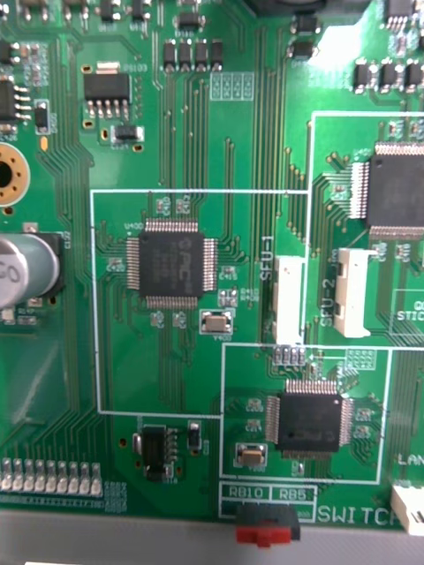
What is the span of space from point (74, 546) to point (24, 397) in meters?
0.029

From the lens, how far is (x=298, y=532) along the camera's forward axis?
5.4 cm

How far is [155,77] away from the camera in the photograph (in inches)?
1.98

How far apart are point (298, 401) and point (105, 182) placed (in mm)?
46

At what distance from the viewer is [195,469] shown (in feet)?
0.192

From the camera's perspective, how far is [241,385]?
0.184 ft

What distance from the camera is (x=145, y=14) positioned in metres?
0.049

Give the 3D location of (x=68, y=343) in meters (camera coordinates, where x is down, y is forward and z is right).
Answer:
(0.010, 0.057, -0.023)

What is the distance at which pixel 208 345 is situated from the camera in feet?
0.182

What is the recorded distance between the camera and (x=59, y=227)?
5.4cm

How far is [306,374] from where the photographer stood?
5.5 cm

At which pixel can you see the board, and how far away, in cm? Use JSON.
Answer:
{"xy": [177, 133], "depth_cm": 5.1}

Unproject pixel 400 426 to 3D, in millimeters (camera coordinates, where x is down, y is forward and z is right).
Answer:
(23, 56, 31)

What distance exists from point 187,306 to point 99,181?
2.3cm
